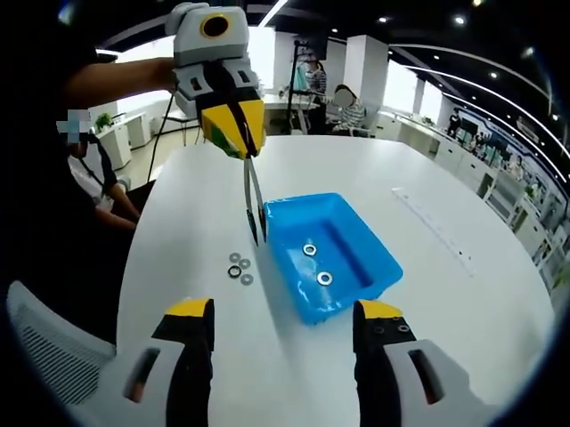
Can you tell me which is farther away, the container at (351, 244) or the spot at pixel (243, 58)? Tell me briefly.
That would be the container at (351, 244).
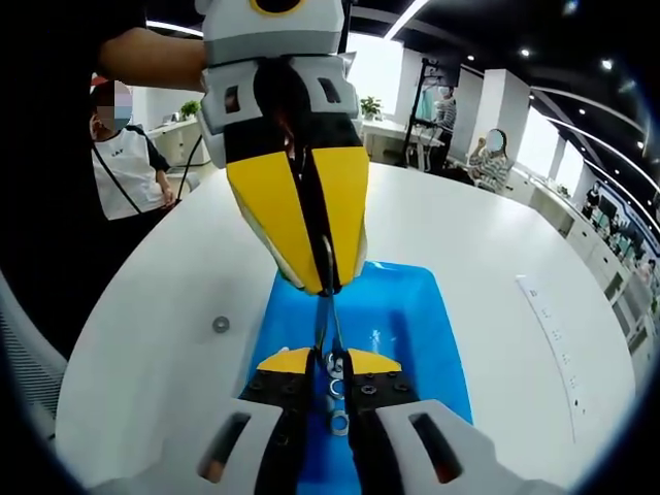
Can you tell me which is farther away, the spot at pixel (211, 113) or the spot at pixel (505, 328)? Tell me briefly.
That would be the spot at pixel (505, 328).
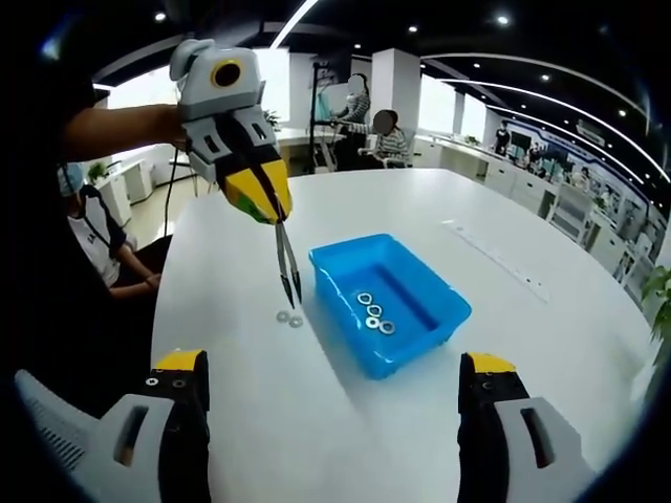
Can you tell me which is farther away, the container at (393, 304) or the spot at pixel (404, 91)? Tell me briefly.
That would be the spot at pixel (404, 91).
